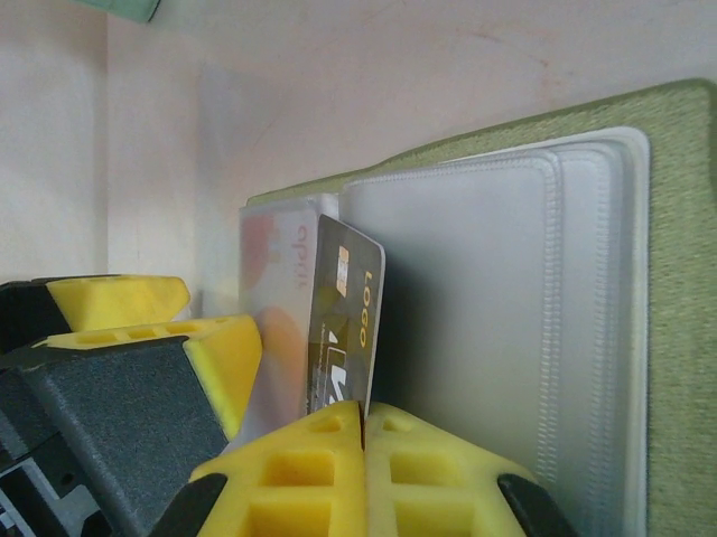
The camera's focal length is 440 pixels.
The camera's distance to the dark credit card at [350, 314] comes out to 3.9 inches.
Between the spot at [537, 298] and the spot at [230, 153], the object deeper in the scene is the spot at [230, 153].
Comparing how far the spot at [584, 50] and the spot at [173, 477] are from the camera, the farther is the spot at [173, 477].
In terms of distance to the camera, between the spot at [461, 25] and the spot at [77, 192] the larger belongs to the spot at [77, 192].
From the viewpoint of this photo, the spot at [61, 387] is 4.0 inches away.
